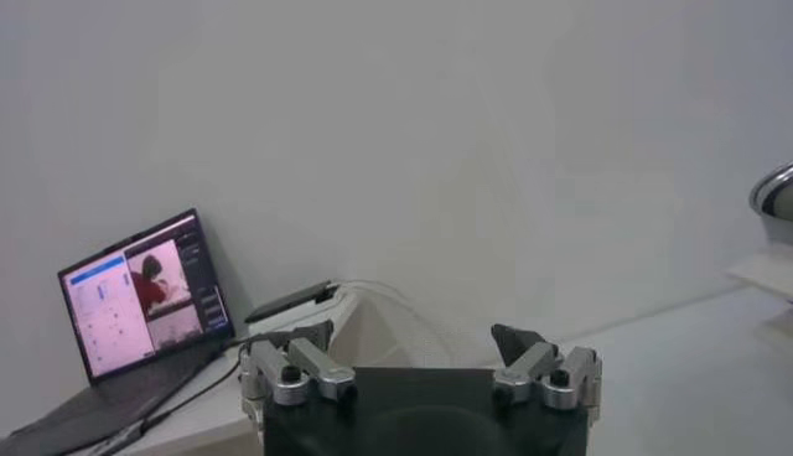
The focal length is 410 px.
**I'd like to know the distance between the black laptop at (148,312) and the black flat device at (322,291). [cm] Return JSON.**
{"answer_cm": 38.5}

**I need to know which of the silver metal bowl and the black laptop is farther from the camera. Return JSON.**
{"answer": "black laptop"}

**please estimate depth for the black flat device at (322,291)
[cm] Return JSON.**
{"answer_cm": 70.2}

